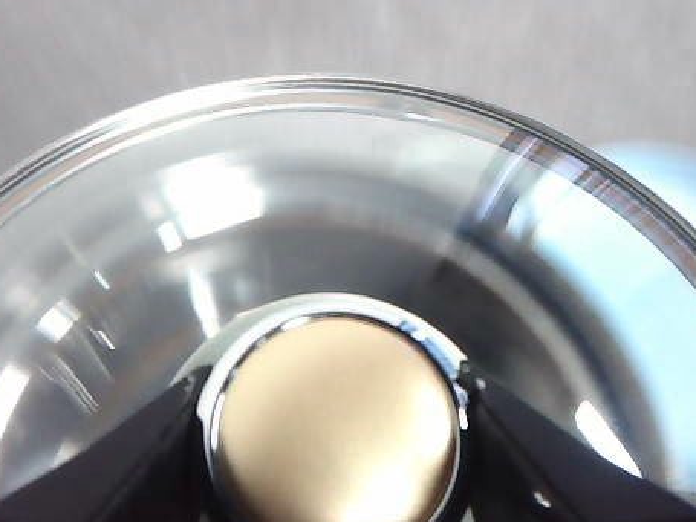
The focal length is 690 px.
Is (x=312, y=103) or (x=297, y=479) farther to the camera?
(x=312, y=103)

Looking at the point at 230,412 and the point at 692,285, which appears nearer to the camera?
the point at 230,412

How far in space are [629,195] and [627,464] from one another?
0.231 ft

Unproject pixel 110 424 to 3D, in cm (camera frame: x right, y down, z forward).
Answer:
(-6.2, 4.3, 18.1)

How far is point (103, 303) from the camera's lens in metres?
0.182

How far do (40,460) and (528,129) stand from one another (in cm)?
14.9

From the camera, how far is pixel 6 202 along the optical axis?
0.553 feet

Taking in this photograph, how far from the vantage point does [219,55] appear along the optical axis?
479 millimetres

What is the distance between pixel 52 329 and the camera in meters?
0.178

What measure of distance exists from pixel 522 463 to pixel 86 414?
126mm

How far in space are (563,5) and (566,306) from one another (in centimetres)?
40.5

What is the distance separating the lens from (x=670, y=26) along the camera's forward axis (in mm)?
517

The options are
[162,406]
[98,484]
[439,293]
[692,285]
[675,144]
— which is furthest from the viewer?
[675,144]

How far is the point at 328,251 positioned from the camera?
19.4cm

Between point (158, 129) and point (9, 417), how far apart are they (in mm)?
81

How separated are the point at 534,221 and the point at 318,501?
0.369 feet

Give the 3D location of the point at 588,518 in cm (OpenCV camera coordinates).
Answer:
(2.7, 2.9, 7.9)

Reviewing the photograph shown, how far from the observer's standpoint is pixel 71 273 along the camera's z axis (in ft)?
0.586

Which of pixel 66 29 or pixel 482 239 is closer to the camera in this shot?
pixel 482 239

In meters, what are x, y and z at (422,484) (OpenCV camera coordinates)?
(0.010, 0.031, 0.098)

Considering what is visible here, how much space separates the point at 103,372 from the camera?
18.3 centimetres

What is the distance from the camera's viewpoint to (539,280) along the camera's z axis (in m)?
0.189

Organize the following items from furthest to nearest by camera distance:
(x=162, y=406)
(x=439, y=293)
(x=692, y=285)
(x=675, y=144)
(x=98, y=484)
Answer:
(x=675, y=144)
(x=439, y=293)
(x=692, y=285)
(x=162, y=406)
(x=98, y=484)
